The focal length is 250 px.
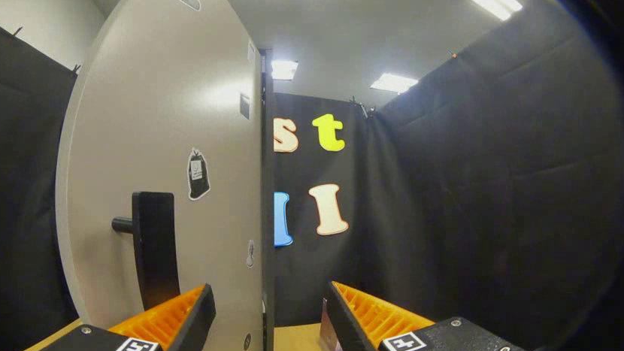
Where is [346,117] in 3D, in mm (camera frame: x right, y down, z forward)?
(232, -414, 1489)

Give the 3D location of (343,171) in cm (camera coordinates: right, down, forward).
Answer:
(17.2, -2.3, 130.9)

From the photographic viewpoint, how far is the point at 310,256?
1.072 m

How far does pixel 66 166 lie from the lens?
75 mm

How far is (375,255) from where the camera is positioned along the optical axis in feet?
3.549

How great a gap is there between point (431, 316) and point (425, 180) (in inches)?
26.22

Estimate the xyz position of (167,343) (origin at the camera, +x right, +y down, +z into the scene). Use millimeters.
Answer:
(-59, 86, 67)

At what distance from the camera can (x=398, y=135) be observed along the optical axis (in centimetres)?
120.1

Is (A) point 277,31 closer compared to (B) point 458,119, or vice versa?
(B) point 458,119

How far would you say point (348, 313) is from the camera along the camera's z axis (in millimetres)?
107

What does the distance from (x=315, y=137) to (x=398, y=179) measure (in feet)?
1.729

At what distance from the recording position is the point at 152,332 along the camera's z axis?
7.0 cm

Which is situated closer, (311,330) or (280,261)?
(311,330)

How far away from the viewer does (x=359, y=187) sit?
50.75 inches

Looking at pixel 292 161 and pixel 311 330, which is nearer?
pixel 311 330

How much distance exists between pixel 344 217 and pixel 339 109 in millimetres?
779

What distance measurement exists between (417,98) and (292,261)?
1070 millimetres

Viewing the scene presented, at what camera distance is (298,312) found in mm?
962

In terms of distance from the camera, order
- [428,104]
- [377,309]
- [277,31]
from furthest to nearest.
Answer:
1. [277,31]
2. [428,104]
3. [377,309]

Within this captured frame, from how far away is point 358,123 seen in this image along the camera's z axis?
1.497 metres

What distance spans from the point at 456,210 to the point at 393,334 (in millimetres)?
902

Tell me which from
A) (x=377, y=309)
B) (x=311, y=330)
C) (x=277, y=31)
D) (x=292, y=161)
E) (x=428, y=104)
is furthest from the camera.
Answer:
(x=277, y=31)

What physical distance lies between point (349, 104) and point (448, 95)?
781mm
